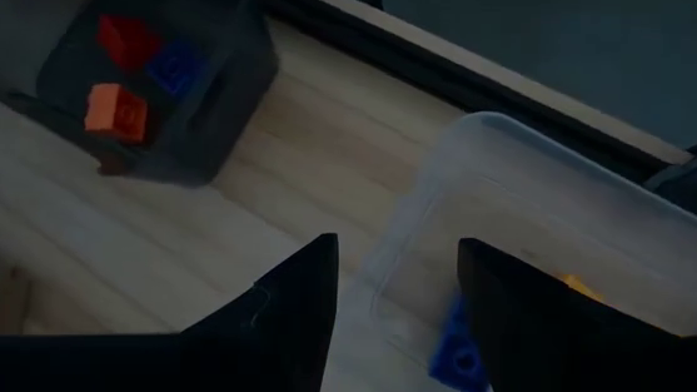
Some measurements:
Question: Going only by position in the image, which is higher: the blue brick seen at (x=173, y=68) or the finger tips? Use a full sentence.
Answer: The blue brick seen at (x=173, y=68) is higher in the image.

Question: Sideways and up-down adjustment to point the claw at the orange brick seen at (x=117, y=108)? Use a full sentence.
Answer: The gripper is lined up with the orange brick seen at (x=117, y=108) once it moves 176mm left and 7mm up.

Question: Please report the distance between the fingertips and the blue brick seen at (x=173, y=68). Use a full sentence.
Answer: The separation between the fingertips and the blue brick seen at (x=173, y=68) measures 245mm.

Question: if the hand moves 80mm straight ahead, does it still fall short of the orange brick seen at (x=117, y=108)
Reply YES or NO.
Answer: YES.

